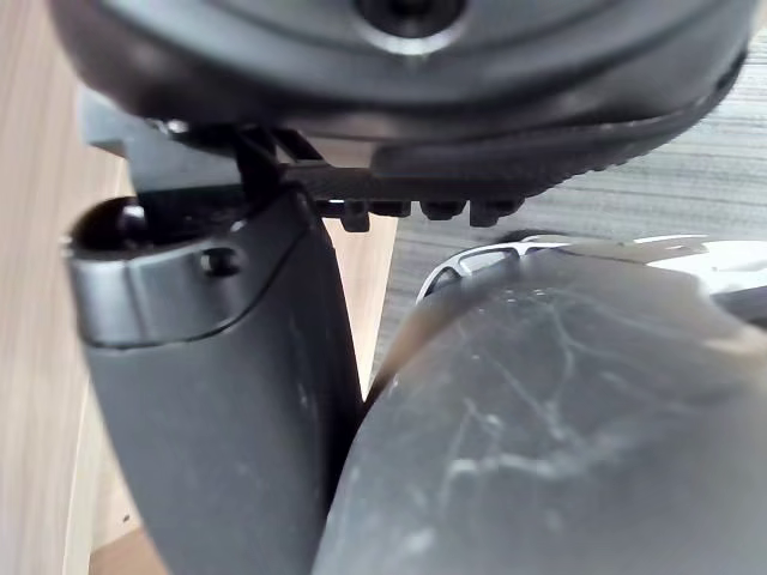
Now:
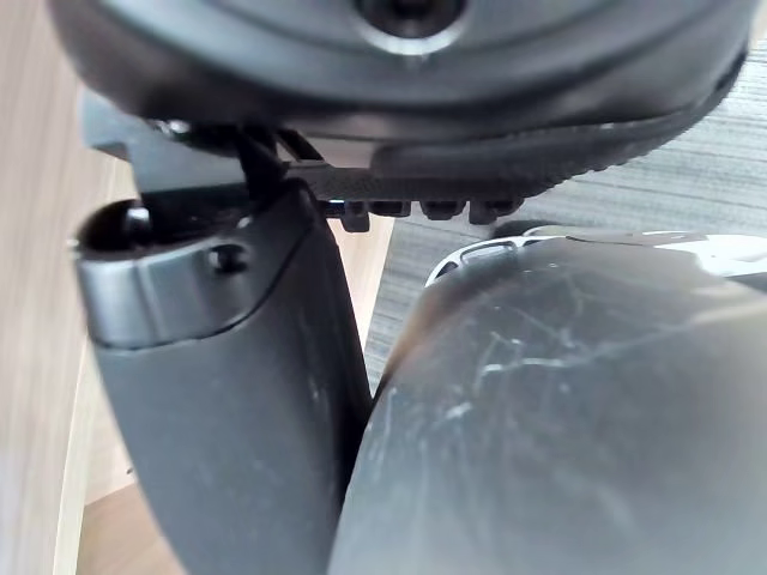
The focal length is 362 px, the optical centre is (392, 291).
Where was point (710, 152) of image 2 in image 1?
[707, 153]
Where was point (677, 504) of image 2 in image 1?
out of view
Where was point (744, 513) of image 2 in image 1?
out of view
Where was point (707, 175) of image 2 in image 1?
[707, 176]
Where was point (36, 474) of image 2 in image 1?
[36, 539]
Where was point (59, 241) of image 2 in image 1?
[54, 281]
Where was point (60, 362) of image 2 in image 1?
[58, 414]
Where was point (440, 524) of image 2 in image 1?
out of view
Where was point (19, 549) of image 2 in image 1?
out of view
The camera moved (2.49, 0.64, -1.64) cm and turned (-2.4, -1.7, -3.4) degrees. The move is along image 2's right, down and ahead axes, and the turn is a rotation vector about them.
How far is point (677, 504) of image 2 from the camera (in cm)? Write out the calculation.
Same point in image 1: out of view, so can't triangulate
Depth by eye ≈ 4.3 cm
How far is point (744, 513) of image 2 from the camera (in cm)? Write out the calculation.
Same point in image 1: out of view, so can't triangulate
Depth by eye ≈ 4.2 cm
